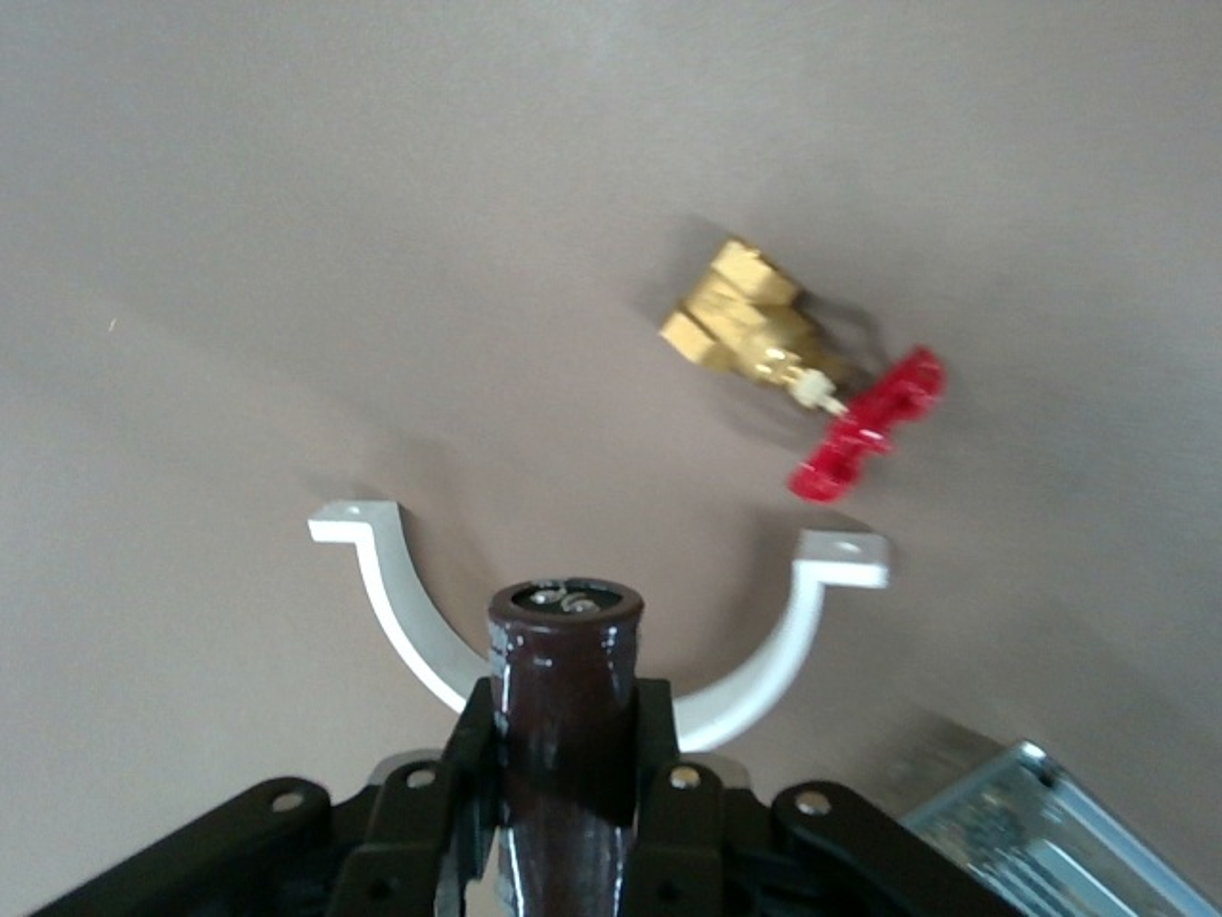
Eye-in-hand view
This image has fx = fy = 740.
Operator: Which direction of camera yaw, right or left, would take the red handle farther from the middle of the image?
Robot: left
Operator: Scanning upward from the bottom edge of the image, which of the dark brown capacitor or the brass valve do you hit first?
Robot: the dark brown capacitor
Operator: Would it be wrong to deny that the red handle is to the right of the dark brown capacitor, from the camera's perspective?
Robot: yes
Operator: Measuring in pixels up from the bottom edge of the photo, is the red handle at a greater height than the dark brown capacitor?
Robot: yes
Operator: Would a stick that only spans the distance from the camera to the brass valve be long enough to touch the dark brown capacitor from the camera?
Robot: yes
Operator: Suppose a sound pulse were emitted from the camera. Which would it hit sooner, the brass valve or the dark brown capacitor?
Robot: the dark brown capacitor
